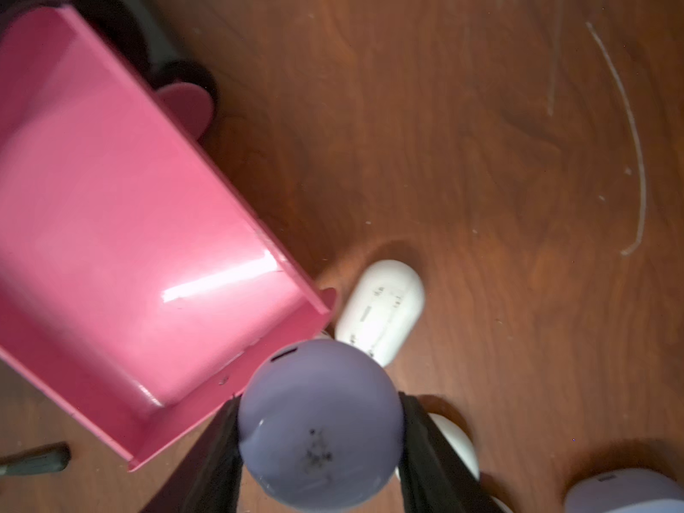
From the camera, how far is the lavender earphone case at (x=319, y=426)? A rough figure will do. 8cm
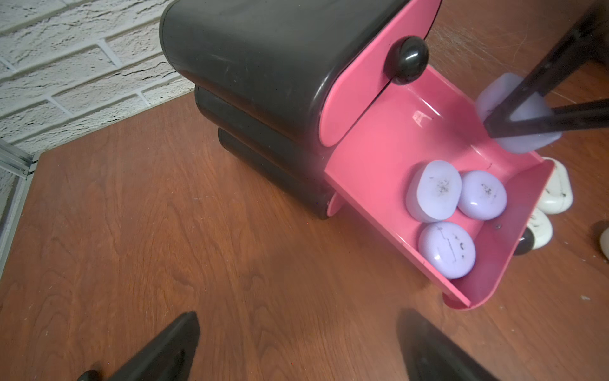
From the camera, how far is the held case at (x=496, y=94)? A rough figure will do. 18cm
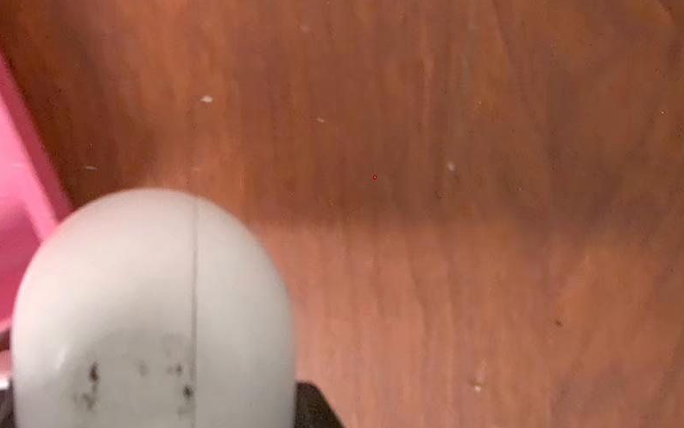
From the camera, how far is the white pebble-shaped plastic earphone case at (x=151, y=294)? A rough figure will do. 8cm
